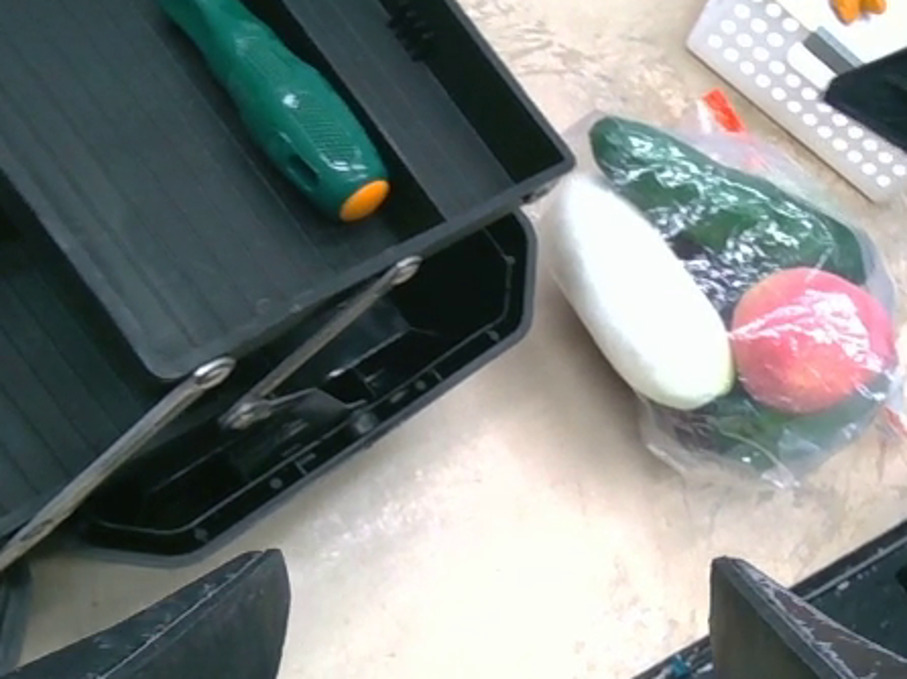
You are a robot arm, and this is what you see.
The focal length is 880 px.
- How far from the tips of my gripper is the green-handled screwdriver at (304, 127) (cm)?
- Approximately 15.3 centimeters.
